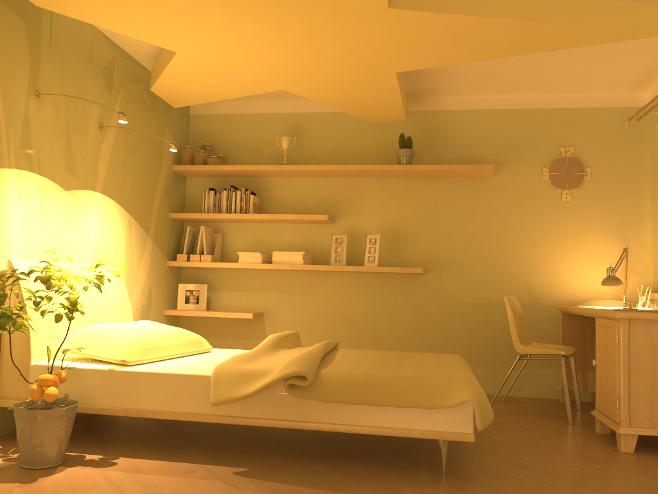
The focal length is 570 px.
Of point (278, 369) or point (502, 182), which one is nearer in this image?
point (278, 369)

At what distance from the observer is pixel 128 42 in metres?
3.84

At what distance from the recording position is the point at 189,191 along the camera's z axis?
503 centimetres

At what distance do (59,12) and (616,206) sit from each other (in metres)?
4.03

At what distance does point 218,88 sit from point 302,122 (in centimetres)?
110

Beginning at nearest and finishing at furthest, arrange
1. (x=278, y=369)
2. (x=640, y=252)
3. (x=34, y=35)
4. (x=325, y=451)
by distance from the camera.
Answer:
(x=278, y=369) → (x=325, y=451) → (x=34, y=35) → (x=640, y=252)

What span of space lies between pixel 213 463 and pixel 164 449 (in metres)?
0.33

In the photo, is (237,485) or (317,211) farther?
(317,211)

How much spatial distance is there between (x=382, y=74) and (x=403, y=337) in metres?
2.11

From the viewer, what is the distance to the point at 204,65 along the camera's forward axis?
3.56 m

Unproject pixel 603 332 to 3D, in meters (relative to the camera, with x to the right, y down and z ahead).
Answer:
(1.59, 0.50, 3.30)

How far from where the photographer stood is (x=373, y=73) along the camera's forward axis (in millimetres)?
3589

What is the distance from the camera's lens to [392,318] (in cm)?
466

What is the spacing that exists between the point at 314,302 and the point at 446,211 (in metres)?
1.33

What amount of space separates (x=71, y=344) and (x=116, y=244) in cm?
114

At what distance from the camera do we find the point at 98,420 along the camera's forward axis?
10.7ft

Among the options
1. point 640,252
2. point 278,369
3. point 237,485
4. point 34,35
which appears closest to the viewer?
point 237,485

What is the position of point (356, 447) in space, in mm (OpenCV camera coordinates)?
(142, 1014, 2886)

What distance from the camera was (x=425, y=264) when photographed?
465cm

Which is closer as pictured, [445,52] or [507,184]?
[445,52]

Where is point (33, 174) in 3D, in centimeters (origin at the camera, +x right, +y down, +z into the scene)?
(-159, -39, 307)

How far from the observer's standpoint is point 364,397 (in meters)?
2.44

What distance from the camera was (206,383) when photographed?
2614mm
